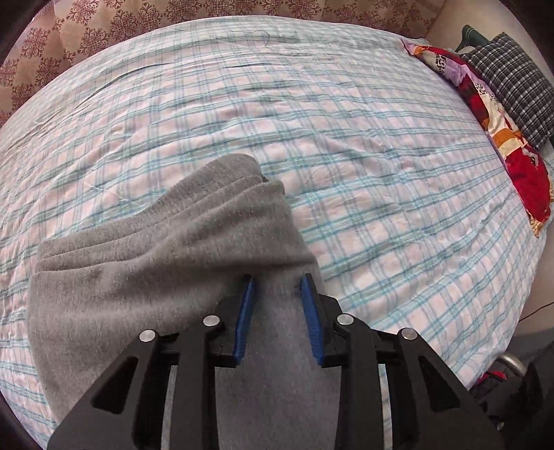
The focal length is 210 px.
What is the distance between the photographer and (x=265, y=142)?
199 mm

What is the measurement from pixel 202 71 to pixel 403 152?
0.301m

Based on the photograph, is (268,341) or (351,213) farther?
(351,213)

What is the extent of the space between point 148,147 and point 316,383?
24.2 cm

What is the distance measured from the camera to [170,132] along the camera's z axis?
191mm

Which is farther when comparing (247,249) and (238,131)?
(238,131)

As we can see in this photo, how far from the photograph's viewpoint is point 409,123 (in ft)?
0.816

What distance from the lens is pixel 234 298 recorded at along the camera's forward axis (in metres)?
0.088

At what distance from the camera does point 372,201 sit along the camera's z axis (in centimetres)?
19.7

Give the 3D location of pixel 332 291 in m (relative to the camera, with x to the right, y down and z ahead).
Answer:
(0.048, 0.052, 0.165)

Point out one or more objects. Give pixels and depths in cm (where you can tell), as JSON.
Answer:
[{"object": "plaid bed", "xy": [346, 138], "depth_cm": 21.9}, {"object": "patterned curtain", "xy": [104, 38]}, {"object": "checked cushion", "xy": [519, 80]}, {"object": "grey pants", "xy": [166, 263], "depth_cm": 10.2}]

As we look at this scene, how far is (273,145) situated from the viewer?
19.9cm

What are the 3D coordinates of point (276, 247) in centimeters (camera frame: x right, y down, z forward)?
(0.1, 1.1, 11.8)

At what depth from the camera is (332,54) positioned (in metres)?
0.297

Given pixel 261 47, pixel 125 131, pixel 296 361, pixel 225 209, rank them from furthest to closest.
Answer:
pixel 261 47, pixel 125 131, pixel 225 209, pixel 296 361

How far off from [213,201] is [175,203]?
3.1cm

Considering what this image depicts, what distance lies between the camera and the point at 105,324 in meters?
0.084

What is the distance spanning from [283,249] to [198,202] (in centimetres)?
6.2
